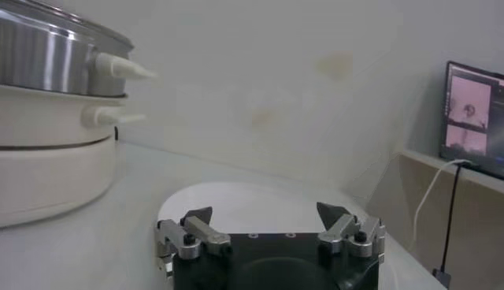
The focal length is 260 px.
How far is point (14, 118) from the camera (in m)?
0.240
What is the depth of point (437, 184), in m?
0.565
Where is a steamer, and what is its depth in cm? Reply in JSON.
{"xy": [46, 170], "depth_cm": 27.4}
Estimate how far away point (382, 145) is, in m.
0.734
